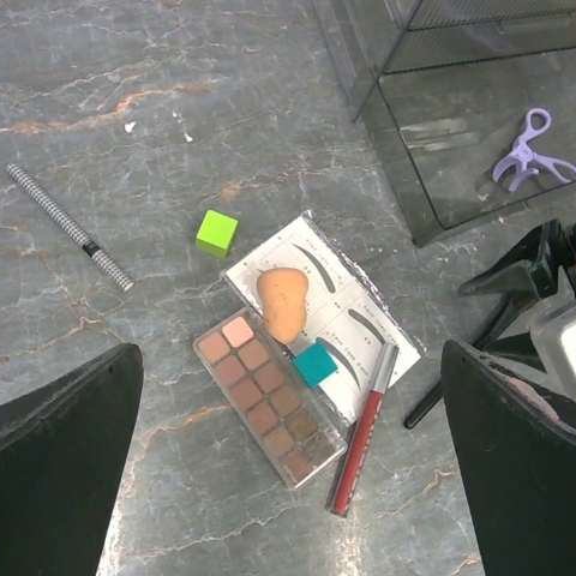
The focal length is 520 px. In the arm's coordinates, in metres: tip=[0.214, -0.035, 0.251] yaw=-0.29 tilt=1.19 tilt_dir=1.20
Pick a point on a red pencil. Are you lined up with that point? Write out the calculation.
Red pencil: at (388, 353)
Going straight down, the gripper lands at: (227, 411)
Gap right in the image ~ 0.122 m
Gap up in the image ~ 0.045 m
Image right, in the arm's axes = (cos(yaw), sin(yaw)) = (cos(-0.29), sin(-0.29)) = (0.958, -0.286)
Image up, in the arm's axes = (-sin(yaw), cos(yaw)) = (0.286, 0.958)
Move = gap right * image right + gap up * image up = 0.122 * (0.958, -0.286) + 0.045 * (0.286, 0.958) = (0.130, 0.008) m
Goal = tip + move = (0.214, -0.035) + (0.130, 0.008) = (0.344, -0.027) m
Distance to move = sqrt(0.130**2 + 0.008**2) = 0.130 m
Lined up (within 0.02 m)? 0.130 >= 0.02, so no
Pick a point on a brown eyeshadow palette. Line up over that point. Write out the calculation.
Brown eyeshadow palette: at (297, 435)
Going straight down, the gripper lands at: (227, 411)
Gap right in the image ~ 0.051 m
Gap up in the image ~ -0.016 m
Image right, in the arm's axes = (cos(yaw), sin(yaw)) = (cos(-0.29), sin(-0.29)) = (0.958, -0.286)
Image up, in the arm's axes = (-sin(yaw), cos(yaw)) = (0.286, 0.958)
Move = gap right * image right + gap up * image up = 0.051 * (0.958, -0.286) + (-0.016) * (0.286, 0.958) = (0.044, -0.030) m
Goal = tip + move = (0.214, -0.035) + (0.044, -0.030) = (0.258, -0.065) m
Distance to move = sqrt(0.044**2 + (-0.030)**2) = 0.053 m
Lined up already (within 0.02 m)? 0.053 >= 0.02, so no
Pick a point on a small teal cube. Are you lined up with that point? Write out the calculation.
Small teal cube: at (315, 363)
Going straight down, the gripper lands at: (227, 411)
Gap right in the image ~ 0.061 m
Gap up in the image ~ 0.034 m
Image right, in the arm's axes = (cos(yaw), sin(yaw)) = (cos(-0.29), sin(-0.29)) = (0.958, -0.286)
Image up, in the arm's axes = (-sin(yaw), cos(yaw)) = (0.286, 0.958)
Move = gap right * image right + gap up * image up = 0.061 * (0.958, -0.286) + 0.034 * (0.286, 0.958) = (0.068, 0.015) m
Goal = tip + move = (0.214, -0.035) + (0.068, 0.015) = (0.282, -0.020) m
Distance to move = sqrt(0.068**2 + 0.015**2) = 0.070 m
Lined up (within 0.02 m)? 0.070 >= 0.02, so no
